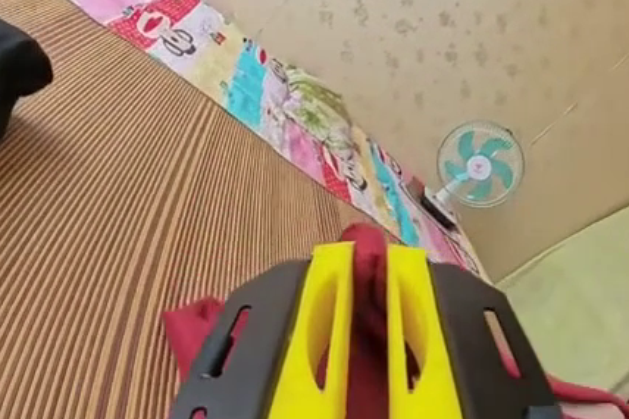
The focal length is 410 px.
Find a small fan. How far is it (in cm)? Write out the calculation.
Location: (481, 165)
Opposite edges: (438, 167), (522, 167)
Size in pixels = 522 - 438 = 84 px
Real size ≈ 41.8 cm
Depth = focal length * real size / size in pixels = 410 * 41.8 / 84 = 204.0 cm
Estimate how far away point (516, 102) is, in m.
2.117
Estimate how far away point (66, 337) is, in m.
0.360
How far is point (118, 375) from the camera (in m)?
0.377
